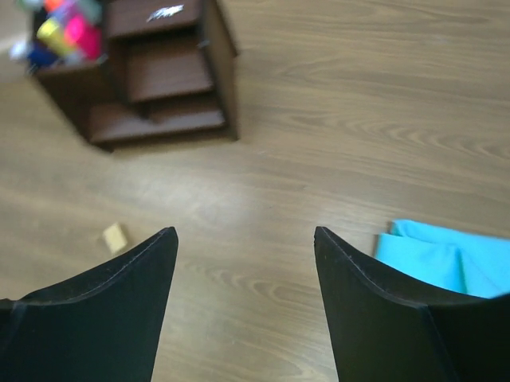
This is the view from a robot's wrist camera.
- With 12 o'clock as straight ahead, which is closer to the direction of the dark brown wooden organiser at (162,79) for a viewer in front of the camera looking back at it: 9 o'clock or 3 o'clock?
= 3 o'clock
- Were the tiny tan cube at (114,235) moved across to the gripper's other side, would it appear left of the gripper in the image?
= no
- If this photo were mirrored left to right, would the part of the dark brown wooden organiser at (162,79) end up on the right half?
= yes
